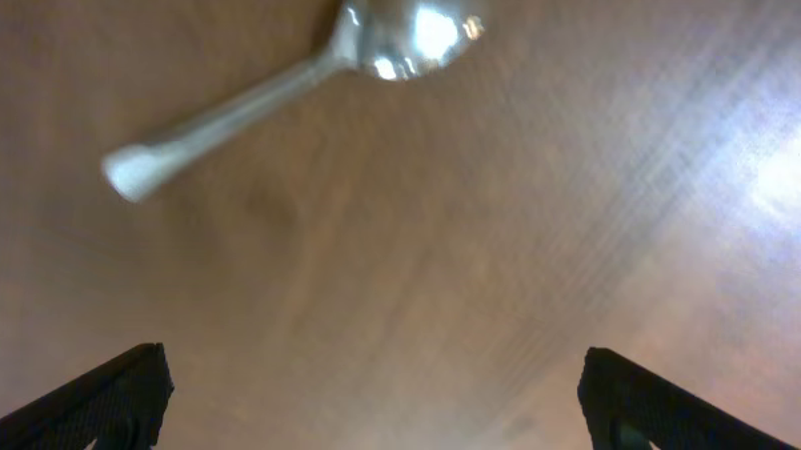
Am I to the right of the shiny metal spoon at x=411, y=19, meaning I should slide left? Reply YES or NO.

NO

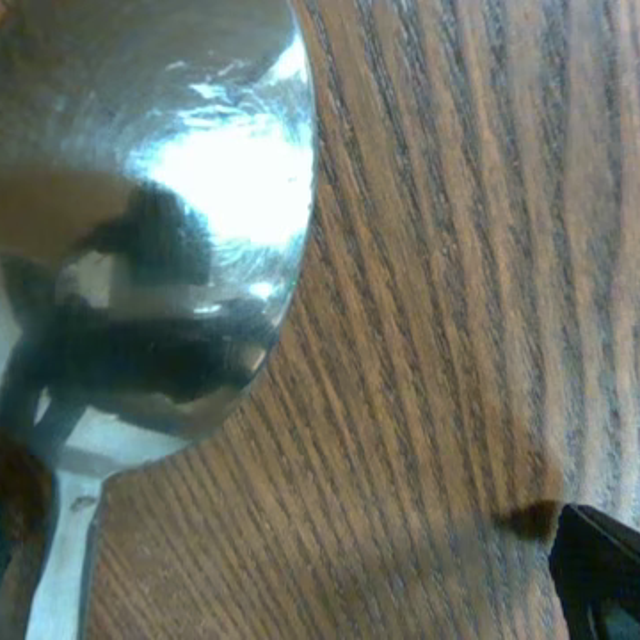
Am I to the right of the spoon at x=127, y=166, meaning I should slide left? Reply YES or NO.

YES

